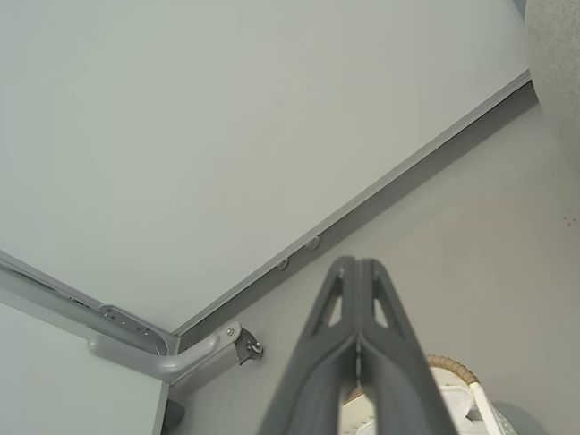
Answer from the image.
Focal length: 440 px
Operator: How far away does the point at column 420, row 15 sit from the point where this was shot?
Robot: Approximately 68.2 cm
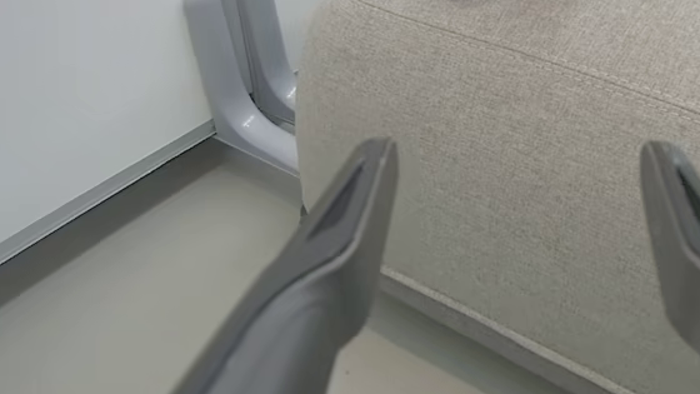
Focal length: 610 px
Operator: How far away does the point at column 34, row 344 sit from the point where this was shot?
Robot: Approximately 67.0 cm
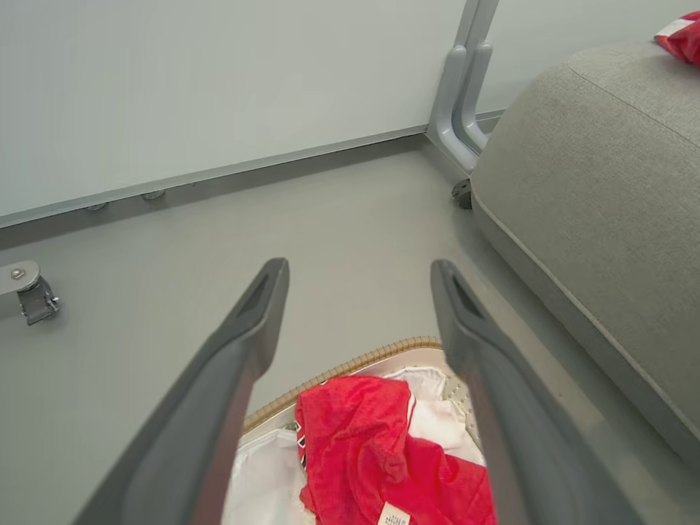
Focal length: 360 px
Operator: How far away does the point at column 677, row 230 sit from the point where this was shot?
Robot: Approximately 34.5 cm
